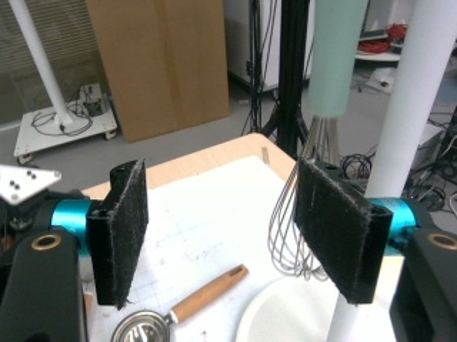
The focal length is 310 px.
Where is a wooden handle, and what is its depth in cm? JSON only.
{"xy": [207, 294], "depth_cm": 40.5}
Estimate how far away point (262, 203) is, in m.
0.549
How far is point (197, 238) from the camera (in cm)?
50.3
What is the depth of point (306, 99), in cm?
225.2
